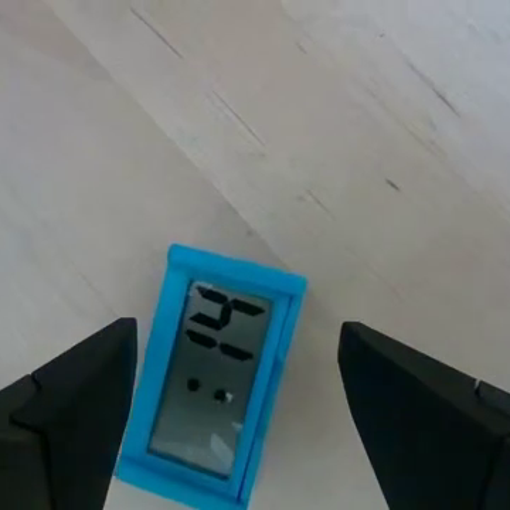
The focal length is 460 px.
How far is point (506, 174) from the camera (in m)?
0.112
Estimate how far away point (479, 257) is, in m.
0.113
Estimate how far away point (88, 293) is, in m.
0.136
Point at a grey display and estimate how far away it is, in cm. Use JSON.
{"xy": [225, 316], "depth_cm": 11.5}
